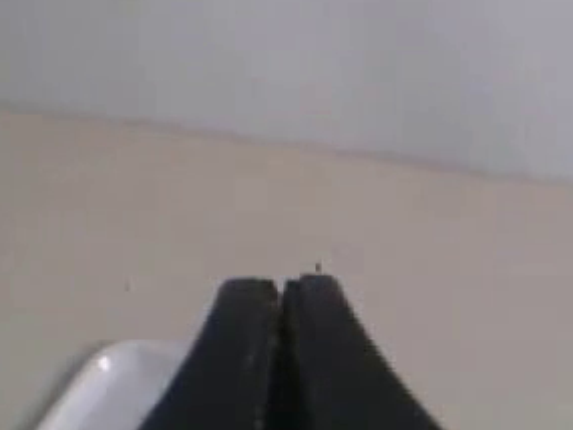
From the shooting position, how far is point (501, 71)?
61.0 cm

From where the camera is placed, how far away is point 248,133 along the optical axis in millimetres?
739

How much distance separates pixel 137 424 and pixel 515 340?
214 millimetres

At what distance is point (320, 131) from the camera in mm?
709

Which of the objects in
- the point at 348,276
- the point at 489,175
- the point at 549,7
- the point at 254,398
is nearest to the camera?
the point at 254,398

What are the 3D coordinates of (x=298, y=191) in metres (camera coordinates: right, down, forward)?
(0.008, -0.016, 0.690)

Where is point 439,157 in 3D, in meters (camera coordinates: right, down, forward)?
(0.105, -0.039, 0.683)

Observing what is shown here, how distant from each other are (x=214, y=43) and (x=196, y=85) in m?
0.048

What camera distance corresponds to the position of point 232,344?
0.100 meters

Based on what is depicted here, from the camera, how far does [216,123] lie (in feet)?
2.448

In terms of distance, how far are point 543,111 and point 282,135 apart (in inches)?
7.66

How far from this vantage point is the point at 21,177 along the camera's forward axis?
0.745 metres

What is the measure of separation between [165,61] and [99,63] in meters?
0.062

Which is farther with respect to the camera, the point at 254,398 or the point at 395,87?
the point at 395,87

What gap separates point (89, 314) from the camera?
24.94 inches

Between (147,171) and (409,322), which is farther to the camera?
(147,171)

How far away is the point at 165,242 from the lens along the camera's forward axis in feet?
2.202

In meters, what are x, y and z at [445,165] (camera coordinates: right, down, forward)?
(0.109, -0.034, 0.686)

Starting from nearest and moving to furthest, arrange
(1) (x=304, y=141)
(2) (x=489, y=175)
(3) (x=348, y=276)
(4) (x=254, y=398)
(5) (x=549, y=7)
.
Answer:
(4) (x=254, y=398), (5) (x=549, y=7), (3) (x=348, y=276), (2) (x=489, y=175), (1) (x=304, y=141)

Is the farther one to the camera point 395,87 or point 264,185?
point 264,185

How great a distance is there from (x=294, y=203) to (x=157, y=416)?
594 millimetres

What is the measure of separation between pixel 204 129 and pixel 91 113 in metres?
0.103

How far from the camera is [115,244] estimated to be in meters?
0.677
